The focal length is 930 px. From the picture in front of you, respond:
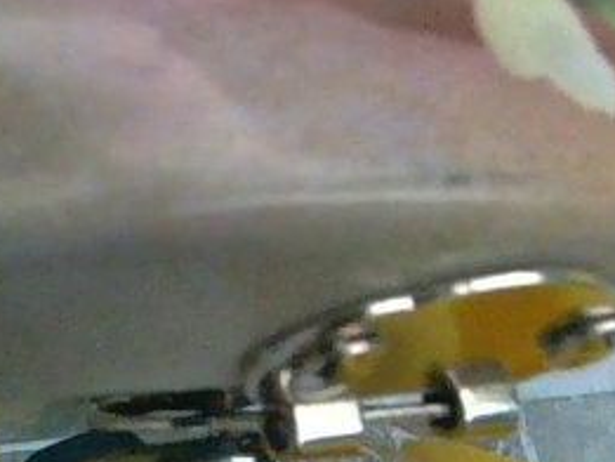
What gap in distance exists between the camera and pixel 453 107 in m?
0.055

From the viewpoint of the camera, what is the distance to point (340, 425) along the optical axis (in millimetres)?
79

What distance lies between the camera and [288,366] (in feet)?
0.234

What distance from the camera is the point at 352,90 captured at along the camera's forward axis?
52mm

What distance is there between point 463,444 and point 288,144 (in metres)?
0.050

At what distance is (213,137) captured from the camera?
4.8cm

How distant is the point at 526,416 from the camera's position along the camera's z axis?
0.151 meters

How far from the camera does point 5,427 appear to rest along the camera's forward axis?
3.60 inches

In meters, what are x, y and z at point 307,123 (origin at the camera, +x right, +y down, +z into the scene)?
(0.000, -0.006, 0.050)

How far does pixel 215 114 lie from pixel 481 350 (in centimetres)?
3.5

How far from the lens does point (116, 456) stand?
8.8cm

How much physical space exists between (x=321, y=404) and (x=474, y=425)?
0.042 feet

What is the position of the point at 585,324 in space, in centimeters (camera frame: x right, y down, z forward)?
(2.0, 0.7, 7.2)
